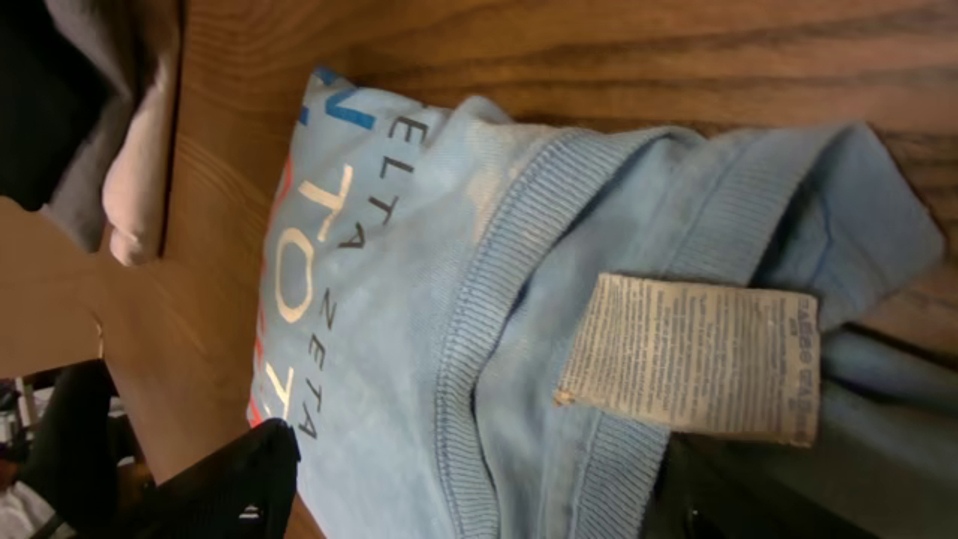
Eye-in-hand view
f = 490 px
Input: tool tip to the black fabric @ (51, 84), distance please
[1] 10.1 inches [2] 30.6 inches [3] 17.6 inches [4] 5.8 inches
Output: 3
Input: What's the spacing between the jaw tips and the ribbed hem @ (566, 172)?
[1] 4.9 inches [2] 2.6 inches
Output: 2
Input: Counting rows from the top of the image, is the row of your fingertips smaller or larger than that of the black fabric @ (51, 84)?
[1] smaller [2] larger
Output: 2
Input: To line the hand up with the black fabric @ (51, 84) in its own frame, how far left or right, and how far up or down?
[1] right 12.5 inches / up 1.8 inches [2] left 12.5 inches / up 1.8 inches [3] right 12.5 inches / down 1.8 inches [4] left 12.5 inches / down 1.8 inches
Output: 2
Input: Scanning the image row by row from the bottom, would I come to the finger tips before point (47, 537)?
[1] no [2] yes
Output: 1
